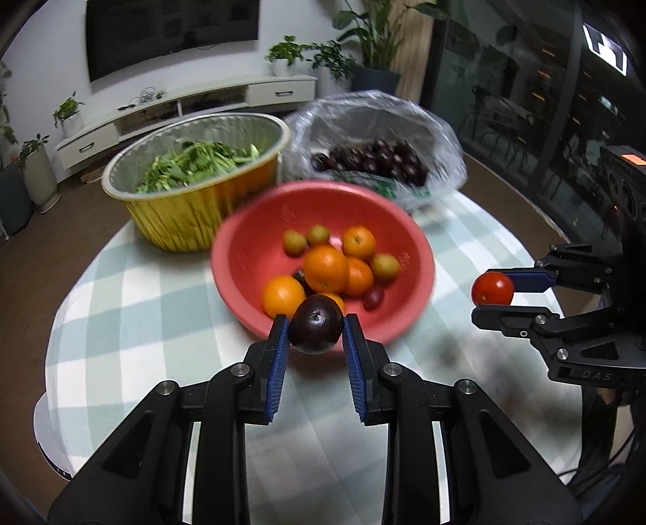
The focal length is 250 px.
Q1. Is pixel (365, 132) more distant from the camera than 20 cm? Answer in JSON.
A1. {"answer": true}

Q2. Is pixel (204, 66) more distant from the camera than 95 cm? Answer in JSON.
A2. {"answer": true}

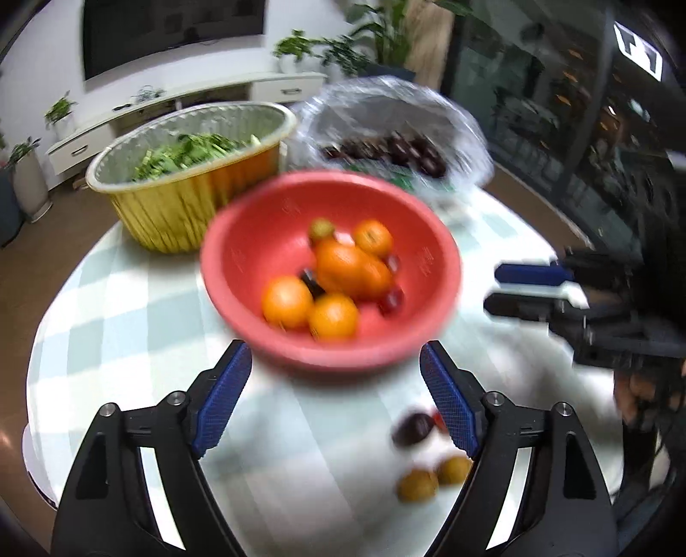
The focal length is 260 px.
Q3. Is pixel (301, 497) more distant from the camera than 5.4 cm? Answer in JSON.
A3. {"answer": true}

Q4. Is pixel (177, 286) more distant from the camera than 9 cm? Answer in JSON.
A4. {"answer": true}

